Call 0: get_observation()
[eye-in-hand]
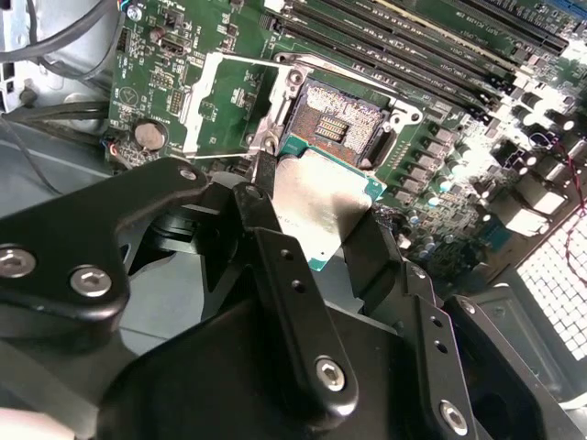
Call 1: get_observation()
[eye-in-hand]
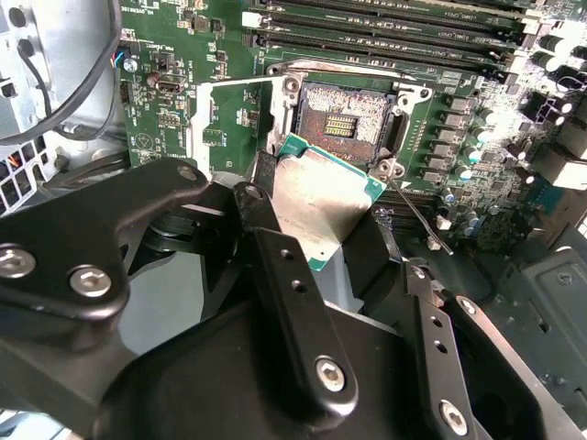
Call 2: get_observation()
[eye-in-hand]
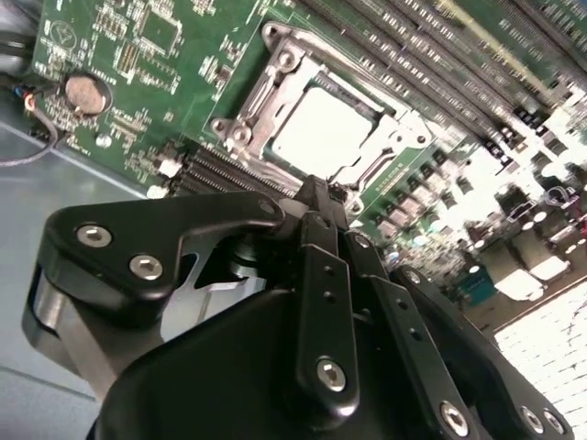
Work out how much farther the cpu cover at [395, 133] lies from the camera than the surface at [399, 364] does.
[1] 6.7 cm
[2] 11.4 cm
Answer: 2
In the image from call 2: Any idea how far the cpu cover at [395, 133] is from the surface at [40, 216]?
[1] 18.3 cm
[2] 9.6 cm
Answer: 1
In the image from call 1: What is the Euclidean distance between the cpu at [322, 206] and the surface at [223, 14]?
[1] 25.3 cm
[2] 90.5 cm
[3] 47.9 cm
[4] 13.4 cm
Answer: 4
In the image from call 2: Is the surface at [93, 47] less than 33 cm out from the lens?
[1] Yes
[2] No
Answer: 1
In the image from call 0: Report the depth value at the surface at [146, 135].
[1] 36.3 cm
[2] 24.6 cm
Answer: 2
